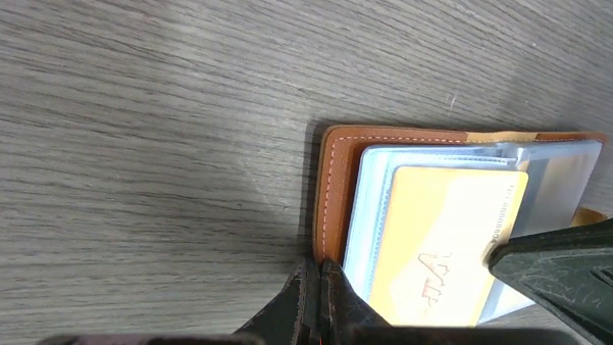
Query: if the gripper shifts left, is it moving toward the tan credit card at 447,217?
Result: no
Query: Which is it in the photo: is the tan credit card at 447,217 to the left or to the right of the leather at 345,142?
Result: right
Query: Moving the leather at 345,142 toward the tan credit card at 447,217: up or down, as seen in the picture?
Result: down
